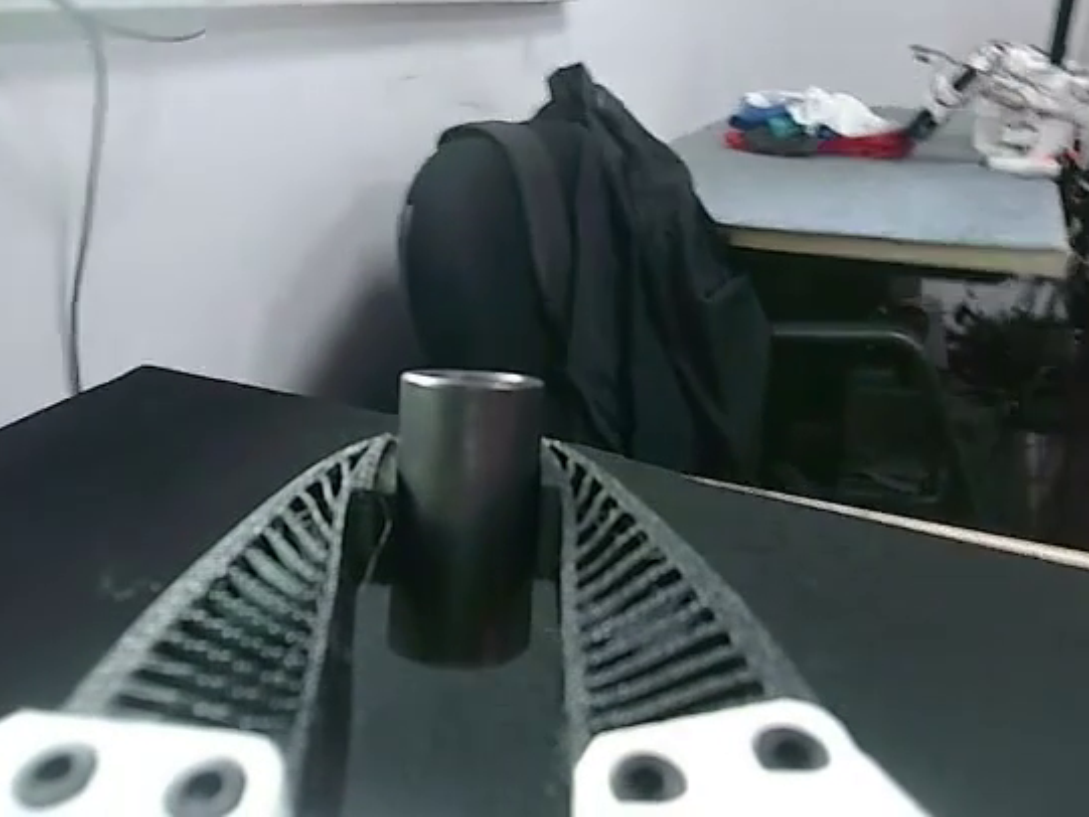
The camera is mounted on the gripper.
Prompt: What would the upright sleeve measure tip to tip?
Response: About 39 mm.

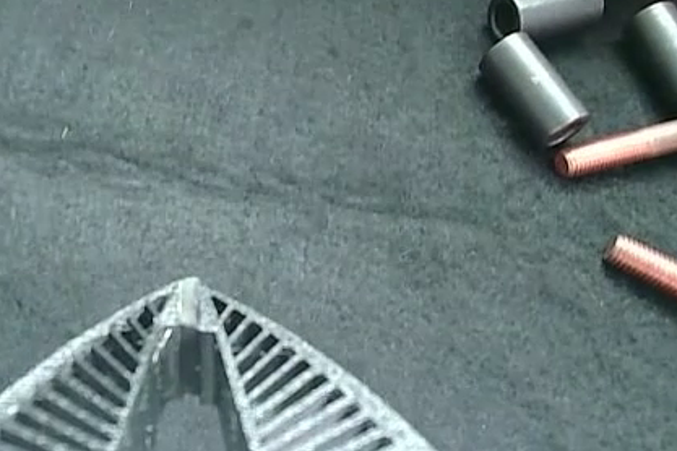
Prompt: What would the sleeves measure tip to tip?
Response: About 35 mm.

